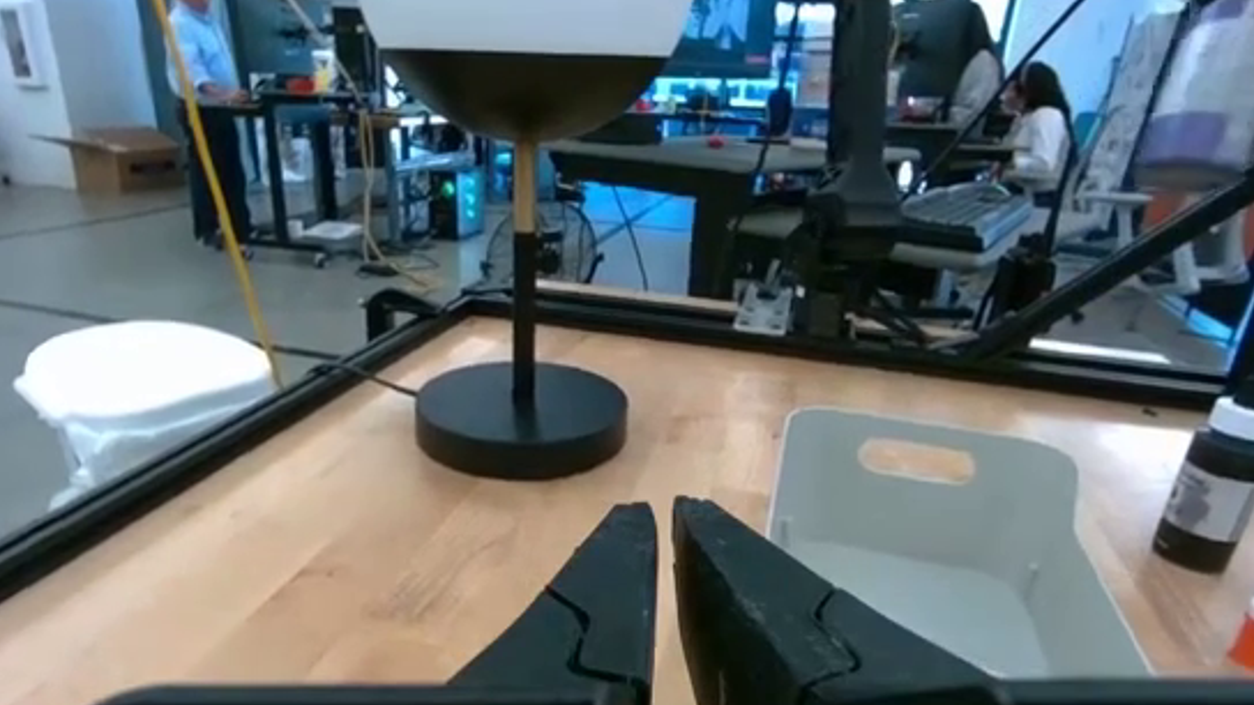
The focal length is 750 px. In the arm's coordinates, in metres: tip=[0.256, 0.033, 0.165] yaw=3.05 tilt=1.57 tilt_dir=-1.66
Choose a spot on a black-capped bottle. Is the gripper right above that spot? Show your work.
Black-capped bottle: at (1229, 457)
Going straight down, the gripper lands: below the picture
Offset right in the picture ≈ 0.331 m
Offset up in the picture ≈ 0.255 m
Picture right, in the arm's axes = (cos(yaw), sin(yaw)) = (cos(3.05), sin(3.05)) = (-0.996, 0.091)
Picture up, in the arm's axes = (-sin(yaw), cos(yaw)) = (-0.091, -0.996)
Move = offset right · picture right + offset up · picture up = 0.331 · (-0.996, 0.091) + 0.255 · (-0.091, -0.996) = (-0.353, -0.224) m
New position = tip + move = (0.256, 0.033) + (-0.353, -0.224) = (-0.097, -0.191) m
Distance to move = √((-0.353)² + (-0.224)²) = 0.418 m
Lined up (within 0.02 m)? 0.418 ≥ 0.02, so no
